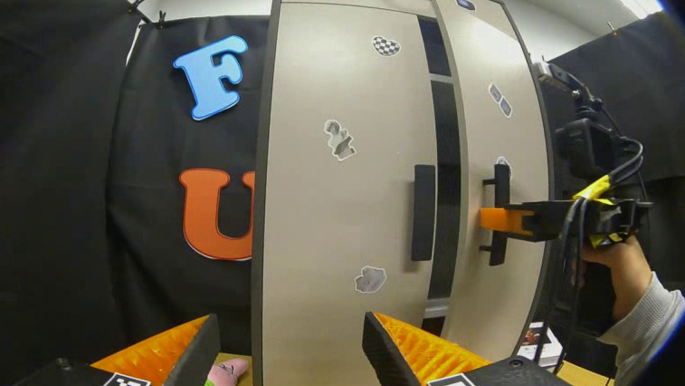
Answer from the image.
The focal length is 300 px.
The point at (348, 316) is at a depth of 375 millimetres.
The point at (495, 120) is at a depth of 396 millimetres.
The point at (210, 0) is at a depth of 811 millimetres.
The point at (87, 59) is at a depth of 469 millimetres.
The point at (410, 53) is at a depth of 398 millimetres.
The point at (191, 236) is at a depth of 749 millimetres.
